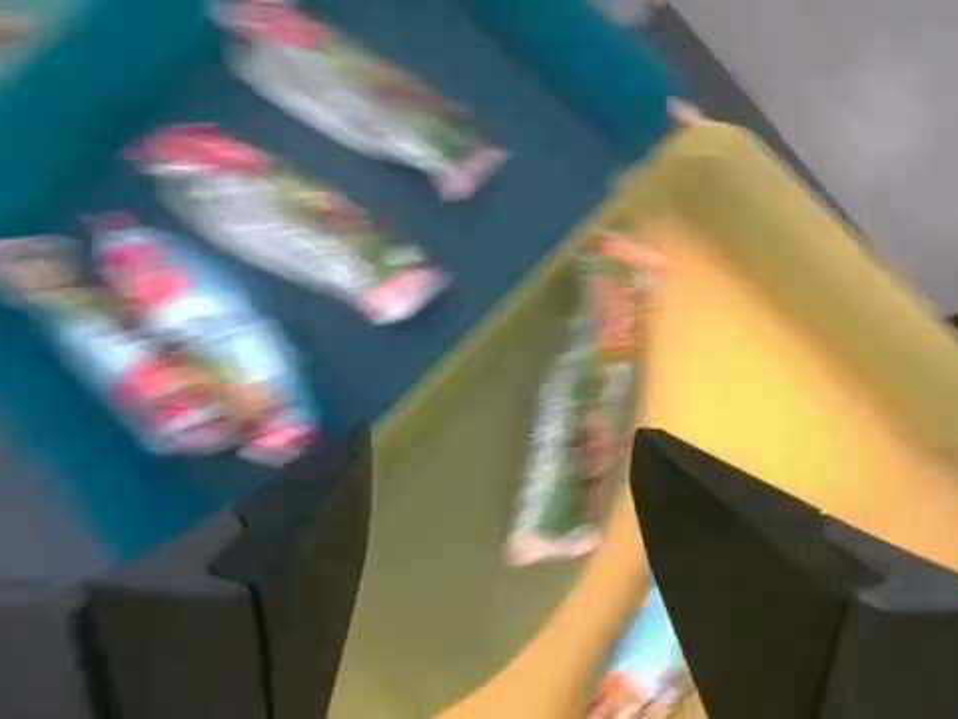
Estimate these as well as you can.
For the fingers to line up with the wrapper at (286, 222), the hand should shift 76 mm left.
Aiming the end effector at the wrapper at (286, 222) requires, in the camera image, a move up.
The z-distance from the camera to the wrapper at (286, 222) is 267 mm.
